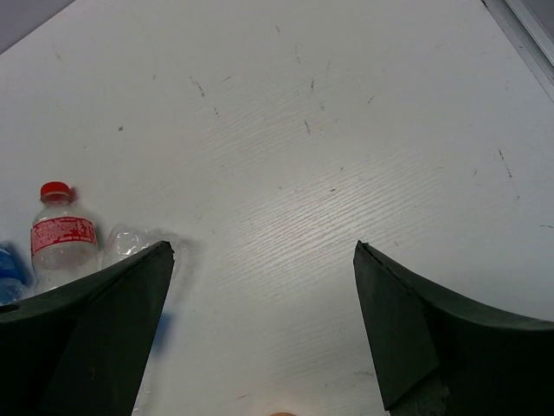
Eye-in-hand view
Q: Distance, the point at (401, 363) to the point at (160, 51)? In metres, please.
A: 0.425 metres
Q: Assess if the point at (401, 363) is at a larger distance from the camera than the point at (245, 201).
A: No
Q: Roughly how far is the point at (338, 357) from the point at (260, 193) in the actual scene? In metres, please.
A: 0.167 metres
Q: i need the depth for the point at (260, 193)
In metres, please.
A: 0.338 metres
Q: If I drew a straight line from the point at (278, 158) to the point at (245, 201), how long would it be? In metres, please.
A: 0.054 metres
